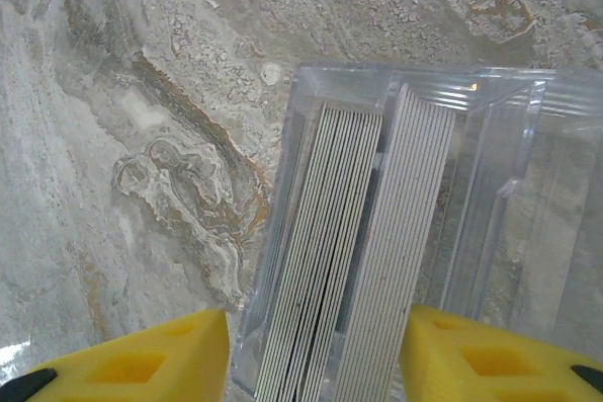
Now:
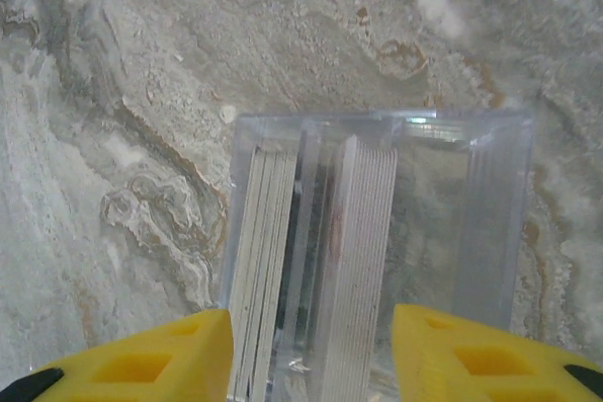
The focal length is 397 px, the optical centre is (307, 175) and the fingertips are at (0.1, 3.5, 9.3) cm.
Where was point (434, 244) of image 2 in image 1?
[533, 247]
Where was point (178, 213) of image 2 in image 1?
[205, 186]
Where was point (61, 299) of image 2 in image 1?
[64, 272]
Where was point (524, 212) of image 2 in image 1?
out of view
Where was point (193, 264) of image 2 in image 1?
[220, 247]
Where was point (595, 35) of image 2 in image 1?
out of view
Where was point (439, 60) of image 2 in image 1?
[552, 21]
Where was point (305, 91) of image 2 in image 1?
[370, 52]
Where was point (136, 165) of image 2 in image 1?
[156, 128]
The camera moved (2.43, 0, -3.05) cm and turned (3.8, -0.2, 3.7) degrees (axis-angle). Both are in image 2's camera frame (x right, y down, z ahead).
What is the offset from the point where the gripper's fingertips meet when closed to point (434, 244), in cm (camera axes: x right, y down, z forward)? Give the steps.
In image 1: (533, 247)
Lens distortion: small
Without the rotation = (533, 247) rotated by (-3.8, 0.2, -3.7) degrees = (543, 260)
Disparity in x = 543 − 434 = 109 px
Pixels from centre = 543 − 307 = 236 px
Depth = (focal length × move right − pixels from centre × move ahead) ÷ disparity = (397 × 2.43 − 236 × (-3.05)) ÷ 109 = (964.71 − (-719.8)) ÷ 109 = 1684.51 ÷ 109 = 15.5 cm
Right of the camera = (x − centre x) × depth ÷ focal length = (434 − 307) × 15.5 ÷ 397 = 5.0 cm
Down from the camera = (y − centre y) × depth ÷ focal length = (244 − 175) × 15.5 ÷ 397 = 2.7 cm
From the fingertips = (right, down, depth) − fingertips = (5.0, 2.7, 15.5) − (0.1, 3.5, 9.3) = (4.9, -0.8, 6.2) cm
Between the fingers? no
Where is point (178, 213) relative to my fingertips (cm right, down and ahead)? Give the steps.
In image 1: (205, 186)
Lens distortion: small
Without the rotation = (205, 186) rotated by (-3.8, 0.2, -3.7) degrees = (208, 219)
Disparity in x = 208 − 178 = 30 px
Pixels from centre = 208 − 307 = -99 px
Depth = (focal length × move right − pixels from centre × move ahead) ÷ disparity = (397 × 2.43 − (-99) × (-3.05)) ÷ 30 = (964.71 − 301.95) ÷ 30 = 662.76 ÷ 30 = 22.1 cm
Right of the camera = (x − centre x) × depth ÷ focal length = (178 − 307) × 22.1 ÷ 397 = -7.2 cm
Down from the camera = (y − centre y) × depth ÷ focal length = (213 − 175) × 22.1 ÷ 397 = 2.1 cm
From the fingertips = (right, down, depth) − fingertips = (-7.2, 2.1, 22.1) − (0.1, 3.5, 9.3) = (-7.3, -1.4, 12.8) cm
Between the fingers? no
